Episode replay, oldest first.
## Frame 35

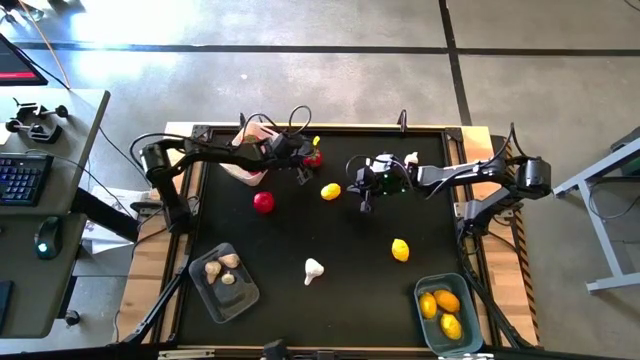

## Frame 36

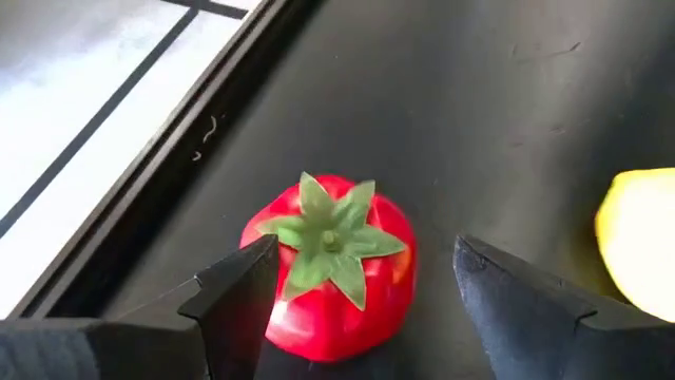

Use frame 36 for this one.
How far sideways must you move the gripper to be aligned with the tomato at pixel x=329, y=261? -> The side offset from the fingertips to the tomato at pixel x=329, y=261 works out to 1.3 centimeters left.
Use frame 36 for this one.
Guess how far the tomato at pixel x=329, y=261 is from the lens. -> Along the camera's viewing axis, the tomato at pixel x=329, y=261 is 11.4 centimeters out.
